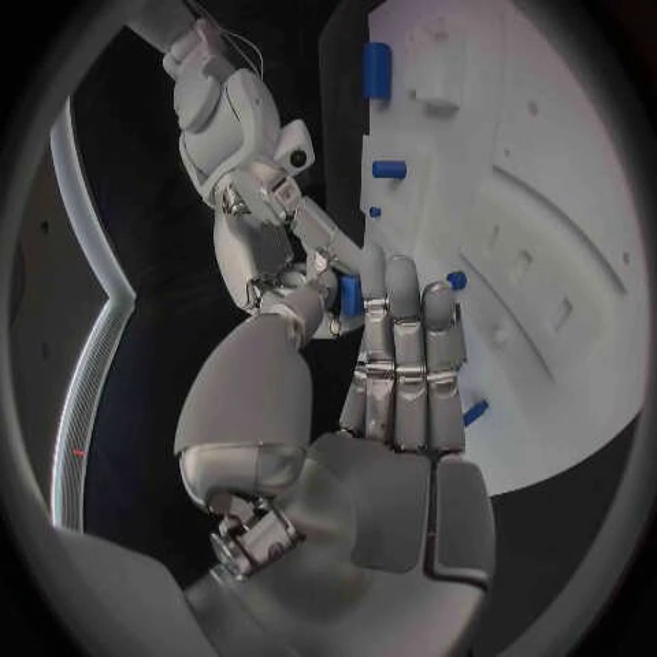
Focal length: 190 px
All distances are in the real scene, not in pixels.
Query: How distant is point [344, 162] from point [179, 251]? Tell me briefly.
Result: Straight line: 1.44m.
Query: How distant is point [405, 223] from point [498, 325]? Tell me briefly.
Result: Straight line: 0.14m.
Query: How distant is point [418, 170] from point [414, 203]? Tell me briefly.
Result: Straight line: 0.03m.
Query: In this picture, how far from the camera is point [405, 223]? Tell me briefly.
Result: 0.20m, roughly.
Query: Give the depth of point [179, 251] relative to the camera. Answer in a sentence.
Result: Its depth is about 1.12m.
Query: Point [344, 162]: less than 0.2m from camera? Write 1 for yes and 0 for no.
Result: 0
